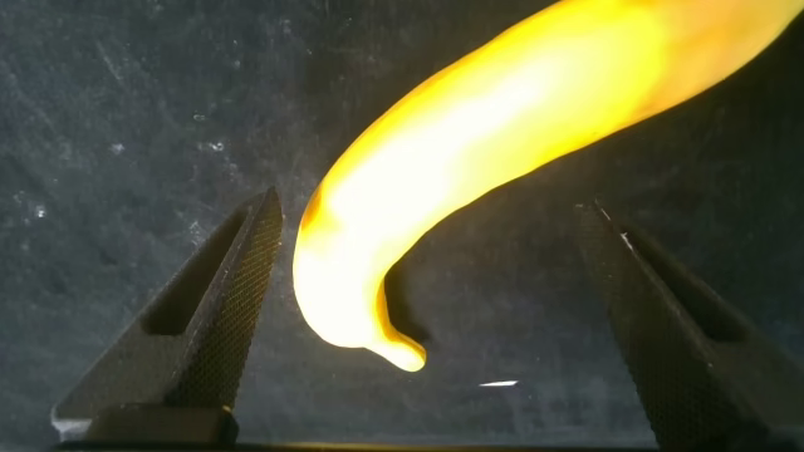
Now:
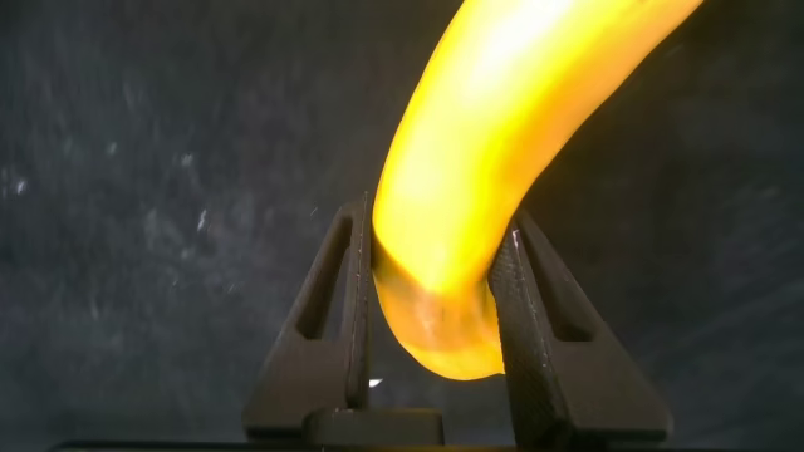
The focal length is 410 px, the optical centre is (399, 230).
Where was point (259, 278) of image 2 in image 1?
hidden
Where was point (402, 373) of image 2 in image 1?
[546, 374]
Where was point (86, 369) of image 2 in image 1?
hidden
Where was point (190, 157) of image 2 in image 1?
[219, 142]
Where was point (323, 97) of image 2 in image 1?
[399, 5]
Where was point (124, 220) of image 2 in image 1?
[165, 234]
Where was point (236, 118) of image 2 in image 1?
[268, 71]
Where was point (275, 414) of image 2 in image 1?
on the gripper
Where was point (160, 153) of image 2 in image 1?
[179, 144]
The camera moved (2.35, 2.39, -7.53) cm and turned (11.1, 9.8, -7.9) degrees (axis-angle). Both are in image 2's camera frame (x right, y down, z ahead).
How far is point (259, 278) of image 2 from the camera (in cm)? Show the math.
In image 1: hidden, so can't triangulate
Estimated depth ≈ 24.3 cm
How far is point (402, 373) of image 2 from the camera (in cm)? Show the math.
In image 1: (546, 374)
Lens distortion: small
Corrected for the turn = (546, 374) rotated by (-11.1, -9.8, 7.9) degrees = (453, 478)
Disparity in y = 478 - 373 = 105 px
Pixels from centre = 478 - 230 = 248 px
Depth = (focal length × move down - pixels from centre × move ahead) / disparity = (410 × 2.39 - 248 × (-7.53)) / 105 = (979.9 - (-1867.44)) / 105 = 2847.34 / 105 = 27.1 cm
